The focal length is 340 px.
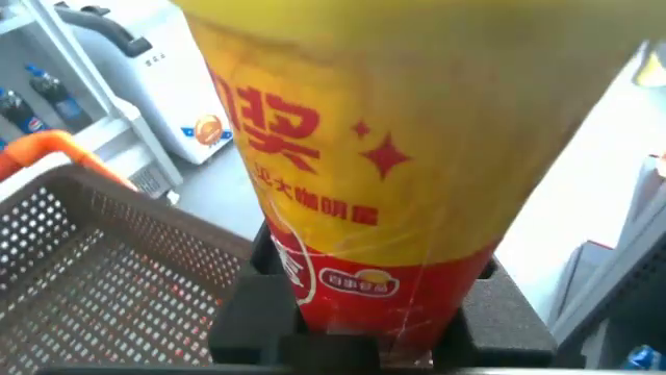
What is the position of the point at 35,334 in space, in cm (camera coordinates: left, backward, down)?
(30.6, -34.7, 14.7)

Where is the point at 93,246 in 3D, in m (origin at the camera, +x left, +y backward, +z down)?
(0.297, -0.417, 0.067)

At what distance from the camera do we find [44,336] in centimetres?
34.6

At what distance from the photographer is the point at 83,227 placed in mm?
433

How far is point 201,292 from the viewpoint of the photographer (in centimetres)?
36.4

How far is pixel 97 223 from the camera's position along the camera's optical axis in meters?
0.420

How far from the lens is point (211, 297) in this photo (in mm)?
357

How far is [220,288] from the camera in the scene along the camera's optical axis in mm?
348

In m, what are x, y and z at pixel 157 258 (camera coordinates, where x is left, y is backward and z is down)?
(0.200, -0.387, 0.076)

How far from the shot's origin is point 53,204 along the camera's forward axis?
0.409m

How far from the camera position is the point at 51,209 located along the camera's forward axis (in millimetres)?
408

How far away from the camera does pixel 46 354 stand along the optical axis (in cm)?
33.4
